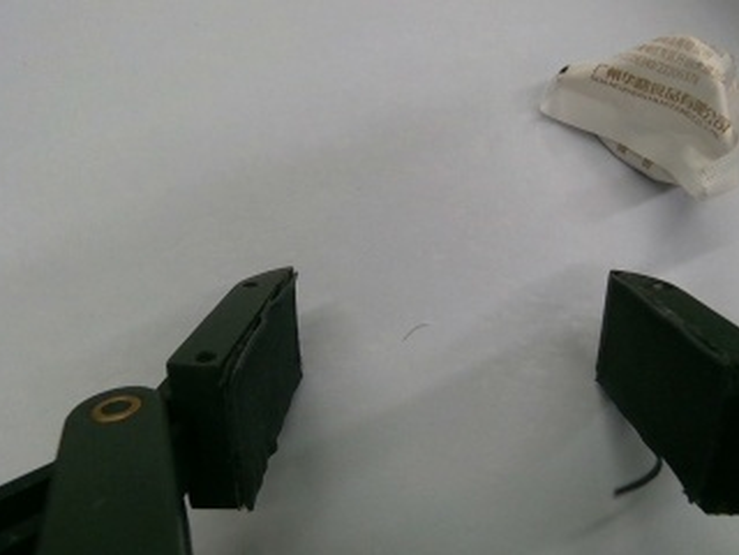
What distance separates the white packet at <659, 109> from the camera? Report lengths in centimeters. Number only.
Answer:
11.1
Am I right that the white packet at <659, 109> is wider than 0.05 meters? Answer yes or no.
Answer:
No
